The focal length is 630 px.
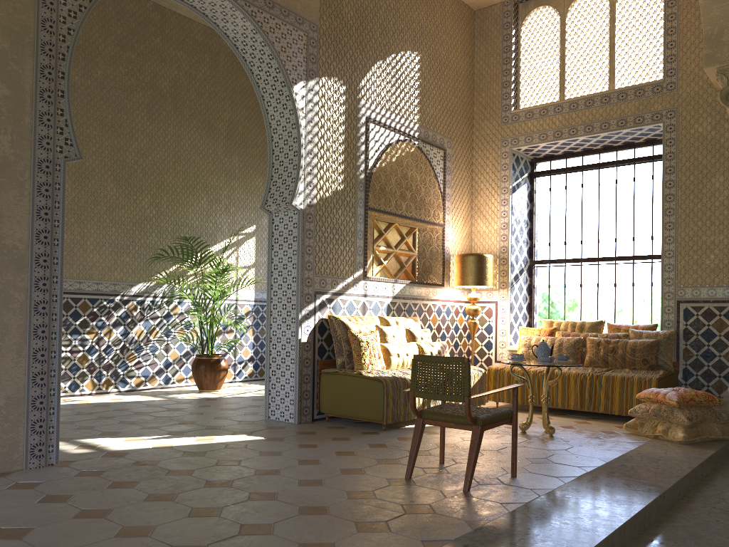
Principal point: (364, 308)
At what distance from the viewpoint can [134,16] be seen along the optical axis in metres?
12.6

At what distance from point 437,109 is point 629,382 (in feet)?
19.9

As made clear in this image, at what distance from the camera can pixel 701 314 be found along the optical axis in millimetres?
10327

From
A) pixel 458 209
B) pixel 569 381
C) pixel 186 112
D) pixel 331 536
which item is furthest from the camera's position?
pixel 186 112

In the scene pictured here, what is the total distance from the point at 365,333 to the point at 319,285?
39.7 inches

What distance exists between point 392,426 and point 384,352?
117 cm

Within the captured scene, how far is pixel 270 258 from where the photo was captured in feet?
31.1

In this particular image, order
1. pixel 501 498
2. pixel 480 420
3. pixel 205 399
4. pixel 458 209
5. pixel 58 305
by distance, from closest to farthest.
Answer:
pixel 501 498
pixel 480 420
pixel 58 305
pixel 205 399
pixel 458 209

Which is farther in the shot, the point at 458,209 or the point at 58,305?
the point at 458,209

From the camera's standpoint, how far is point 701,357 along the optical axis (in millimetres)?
10318

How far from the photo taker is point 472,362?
12062mm

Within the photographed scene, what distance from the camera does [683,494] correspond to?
21.0ft

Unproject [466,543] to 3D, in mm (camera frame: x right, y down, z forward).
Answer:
(709, 1625, 4373)

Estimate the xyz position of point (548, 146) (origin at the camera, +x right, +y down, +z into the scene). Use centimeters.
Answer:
(359, -317, 1231)

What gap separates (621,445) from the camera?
795 centimetres

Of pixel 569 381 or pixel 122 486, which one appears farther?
pixel 569 381

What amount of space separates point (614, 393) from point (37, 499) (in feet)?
26.6

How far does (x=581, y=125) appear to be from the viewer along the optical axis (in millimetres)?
11644

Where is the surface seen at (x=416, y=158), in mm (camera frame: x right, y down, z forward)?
(937, -2726, 11440)

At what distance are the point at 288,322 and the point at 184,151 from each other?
627cm

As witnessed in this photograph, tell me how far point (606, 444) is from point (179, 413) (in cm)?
629

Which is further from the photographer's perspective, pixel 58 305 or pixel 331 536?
pixel 58 305

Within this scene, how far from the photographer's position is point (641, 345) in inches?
401
